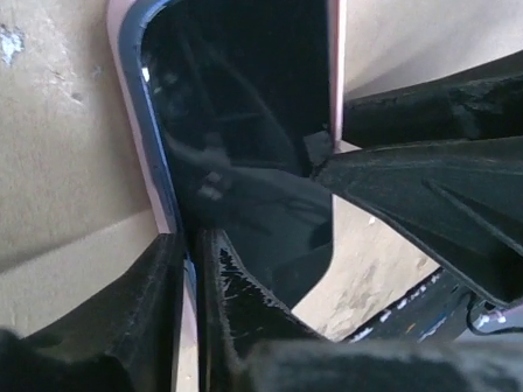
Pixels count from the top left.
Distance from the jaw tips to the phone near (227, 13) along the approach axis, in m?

about 0.030 metres

